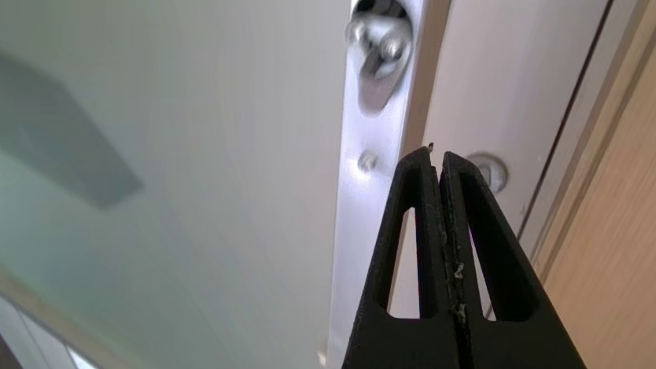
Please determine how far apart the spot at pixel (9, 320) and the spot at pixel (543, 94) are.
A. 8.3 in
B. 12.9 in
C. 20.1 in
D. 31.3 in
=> D
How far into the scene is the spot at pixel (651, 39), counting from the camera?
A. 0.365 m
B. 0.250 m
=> B
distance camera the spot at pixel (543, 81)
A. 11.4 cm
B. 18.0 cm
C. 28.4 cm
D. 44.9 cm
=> D
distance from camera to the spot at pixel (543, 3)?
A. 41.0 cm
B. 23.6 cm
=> A
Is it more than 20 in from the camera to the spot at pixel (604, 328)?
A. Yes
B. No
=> B
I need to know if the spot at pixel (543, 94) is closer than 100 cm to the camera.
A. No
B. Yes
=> B
